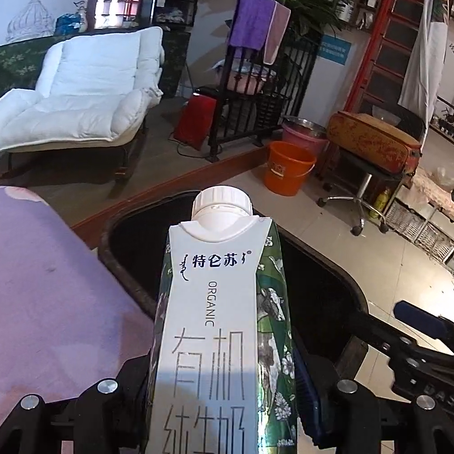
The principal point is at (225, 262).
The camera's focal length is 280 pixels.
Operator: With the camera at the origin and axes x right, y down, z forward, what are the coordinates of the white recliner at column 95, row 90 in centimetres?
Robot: -74.9, -98.3, 120.4
